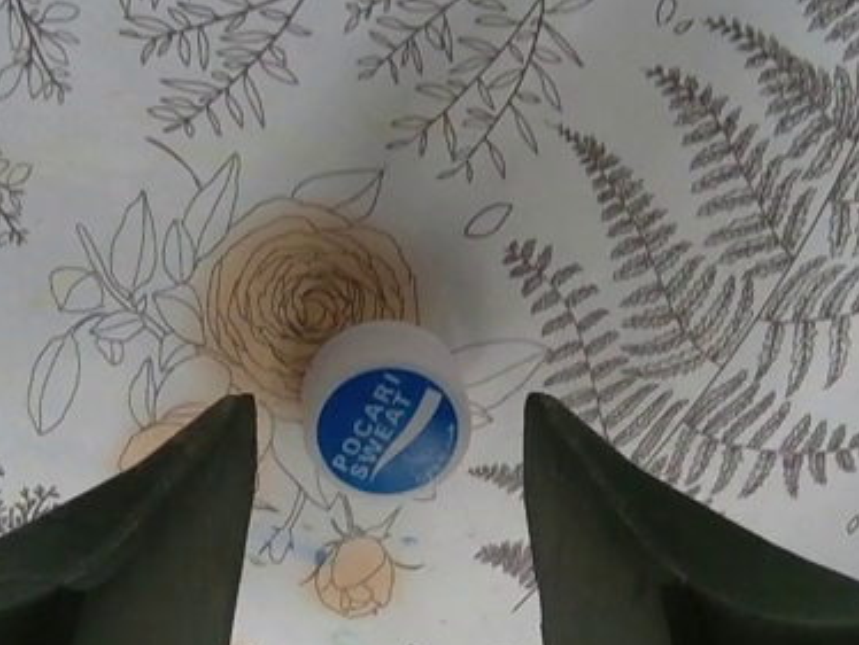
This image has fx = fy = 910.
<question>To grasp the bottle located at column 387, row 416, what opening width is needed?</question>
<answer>2.8 cm.</answer>
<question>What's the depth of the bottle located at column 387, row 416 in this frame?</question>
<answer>15.4 cm.</answer>
